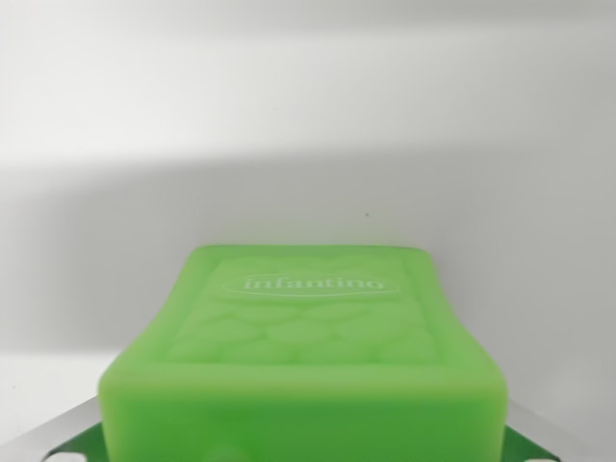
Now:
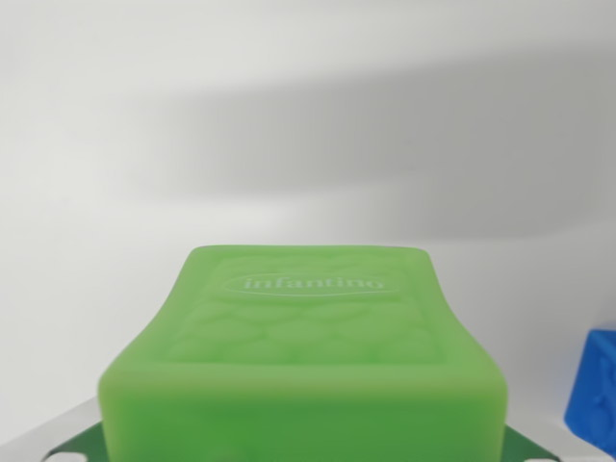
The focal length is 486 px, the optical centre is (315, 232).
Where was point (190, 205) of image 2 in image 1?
out of view
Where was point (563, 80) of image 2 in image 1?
out of view
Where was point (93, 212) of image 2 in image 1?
out of view
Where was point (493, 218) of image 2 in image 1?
out of view
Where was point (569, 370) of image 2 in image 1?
out of view
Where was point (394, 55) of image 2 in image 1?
out of view
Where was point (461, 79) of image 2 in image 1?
out of view
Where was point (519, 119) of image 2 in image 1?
out of view
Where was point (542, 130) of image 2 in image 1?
out of view
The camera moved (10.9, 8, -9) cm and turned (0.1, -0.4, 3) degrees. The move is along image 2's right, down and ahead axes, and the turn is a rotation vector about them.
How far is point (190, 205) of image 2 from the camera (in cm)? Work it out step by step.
Match in image 1: out of view, so can't triangulate
Depth by eye ≈ 22.0 cm
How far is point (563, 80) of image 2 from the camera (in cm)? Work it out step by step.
Match in image 1: out of view, so can't triangulate
Depth by eye ≈ 20.5 cm
